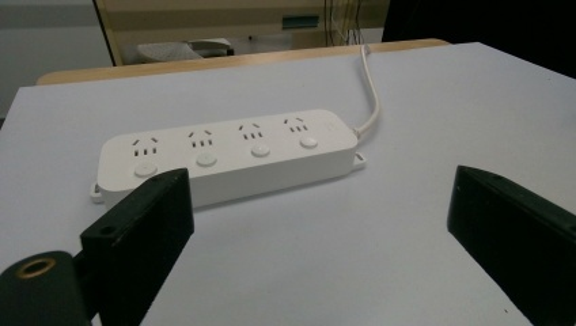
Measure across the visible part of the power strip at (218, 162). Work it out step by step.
Actual span ≈ 19.4 cm
Edge pixels: (98, 178), (355, 145)
Apparent span = √((355 - 98)² + (178 - 145)²) = 259 px
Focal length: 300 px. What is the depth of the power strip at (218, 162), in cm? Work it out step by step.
Depth = focal length × actual span / apparent span = 300 × 19.4 / 259 = 22.5 cm
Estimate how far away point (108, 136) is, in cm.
28.3
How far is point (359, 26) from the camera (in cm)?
159.9
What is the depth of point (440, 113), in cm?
37.1
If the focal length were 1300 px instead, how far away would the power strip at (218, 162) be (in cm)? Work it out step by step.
Depth = focal length × actual span / apparent span = 1300 × 19.4 / 259 = 97.4 cm
